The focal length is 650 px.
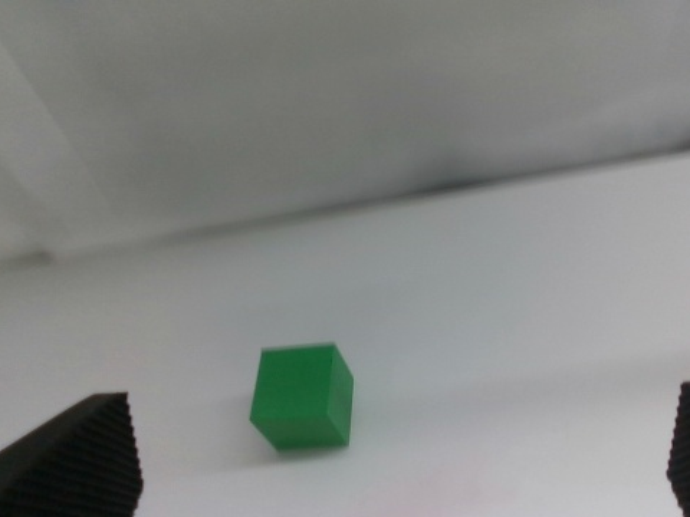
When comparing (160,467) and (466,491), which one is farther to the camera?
(160,467)

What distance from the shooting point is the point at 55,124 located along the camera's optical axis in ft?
1.622

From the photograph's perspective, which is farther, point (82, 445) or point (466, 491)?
point (466, 491)

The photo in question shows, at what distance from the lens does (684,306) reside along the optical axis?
1.384 ft

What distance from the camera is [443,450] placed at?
40.5 cm

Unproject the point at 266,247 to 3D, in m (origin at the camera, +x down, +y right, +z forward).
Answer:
(-0.009, -0.066, 0.555)

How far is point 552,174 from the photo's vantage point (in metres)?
0.560

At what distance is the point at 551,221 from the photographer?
49.4 centimetres

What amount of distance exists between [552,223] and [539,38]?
13.6 centimetres

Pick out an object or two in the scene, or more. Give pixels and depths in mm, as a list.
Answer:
- green cube (302, 398): 398 mm

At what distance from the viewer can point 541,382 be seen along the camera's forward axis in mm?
415

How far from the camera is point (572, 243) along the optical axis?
0.476 meters

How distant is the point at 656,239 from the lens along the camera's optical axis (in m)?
0.460

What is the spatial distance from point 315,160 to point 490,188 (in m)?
0.146

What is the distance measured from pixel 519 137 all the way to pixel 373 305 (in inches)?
7.36

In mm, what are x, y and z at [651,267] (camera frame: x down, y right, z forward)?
(7, 215, 447)

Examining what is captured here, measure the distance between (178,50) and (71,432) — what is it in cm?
40.0

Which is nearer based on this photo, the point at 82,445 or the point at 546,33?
the point at 82,445
